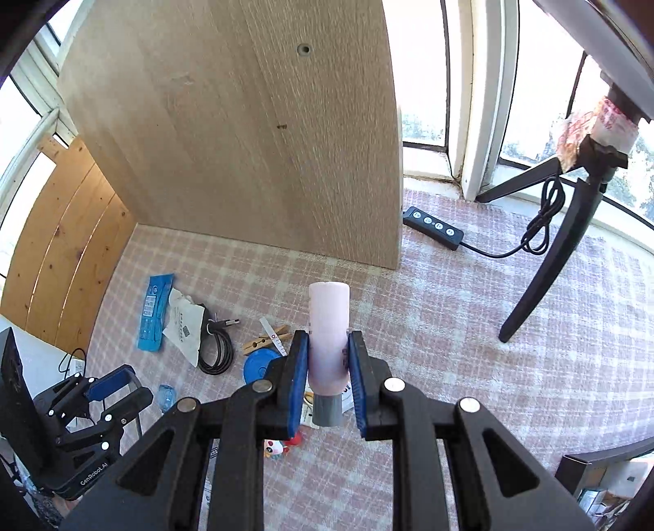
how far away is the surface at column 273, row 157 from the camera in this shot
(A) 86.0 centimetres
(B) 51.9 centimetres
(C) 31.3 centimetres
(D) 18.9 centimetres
(D)
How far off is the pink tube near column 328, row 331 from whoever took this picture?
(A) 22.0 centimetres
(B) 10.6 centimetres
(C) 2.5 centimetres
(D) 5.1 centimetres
(B)
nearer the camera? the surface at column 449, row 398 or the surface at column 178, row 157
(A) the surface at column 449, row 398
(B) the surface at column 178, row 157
(A)
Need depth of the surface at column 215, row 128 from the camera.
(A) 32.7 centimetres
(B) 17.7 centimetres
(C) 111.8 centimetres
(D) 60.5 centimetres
(B)
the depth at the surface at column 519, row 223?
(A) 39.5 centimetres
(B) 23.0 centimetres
(B)
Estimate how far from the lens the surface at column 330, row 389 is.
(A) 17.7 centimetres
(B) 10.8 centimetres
(B)
